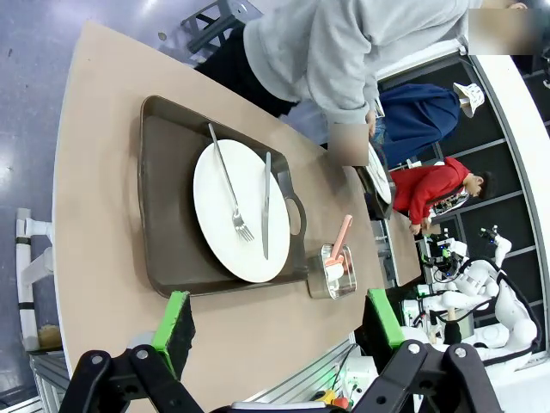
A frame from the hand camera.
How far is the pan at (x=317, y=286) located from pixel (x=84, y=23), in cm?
67.1 cm.

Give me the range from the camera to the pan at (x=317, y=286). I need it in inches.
26.3 in.

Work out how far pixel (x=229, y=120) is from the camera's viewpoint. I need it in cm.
60.8 cm.

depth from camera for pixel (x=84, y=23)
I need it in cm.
34.9 cm.

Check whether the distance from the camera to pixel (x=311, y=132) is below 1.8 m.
No.

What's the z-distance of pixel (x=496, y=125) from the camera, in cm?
400.5 cm.

